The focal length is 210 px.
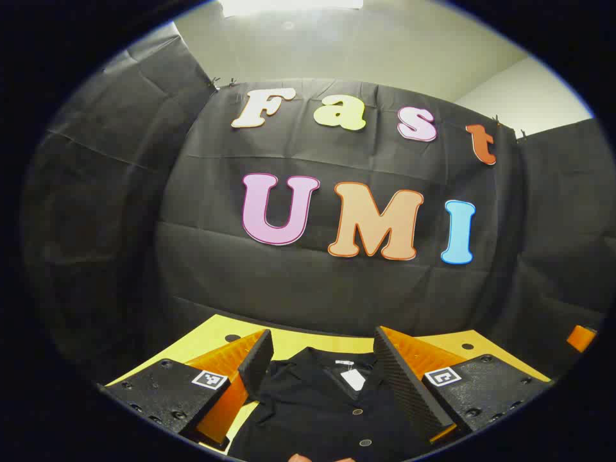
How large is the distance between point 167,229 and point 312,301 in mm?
700

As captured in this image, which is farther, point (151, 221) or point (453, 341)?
point (151, 221)

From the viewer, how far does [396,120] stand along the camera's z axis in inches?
27.07

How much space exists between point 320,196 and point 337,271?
30.0 cm

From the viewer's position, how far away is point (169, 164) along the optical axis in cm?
74.5

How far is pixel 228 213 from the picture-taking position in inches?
29.16

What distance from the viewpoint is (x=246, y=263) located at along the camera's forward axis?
0.701 metres

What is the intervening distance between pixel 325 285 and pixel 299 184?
1.343ft

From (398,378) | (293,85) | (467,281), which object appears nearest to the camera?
(398,378)

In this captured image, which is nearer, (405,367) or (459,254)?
(405,367)

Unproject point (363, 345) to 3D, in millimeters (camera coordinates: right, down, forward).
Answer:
(171, 416, 534)

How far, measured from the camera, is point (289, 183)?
2.305 ft

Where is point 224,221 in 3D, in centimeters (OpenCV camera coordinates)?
(-32.3, -4.4, 74.0)

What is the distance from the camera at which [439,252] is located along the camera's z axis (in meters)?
0.647

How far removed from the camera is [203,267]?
71.4 centimetres

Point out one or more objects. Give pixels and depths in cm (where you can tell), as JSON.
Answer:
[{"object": "yellow table", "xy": [206, 337], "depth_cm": 46.7}, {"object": "black cloth wall", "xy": [322, 276], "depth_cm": 67.7}, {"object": "black button-up shirt", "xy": [328, 410]}]

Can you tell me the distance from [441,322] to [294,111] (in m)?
1.195

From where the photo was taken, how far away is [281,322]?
679 millimetres
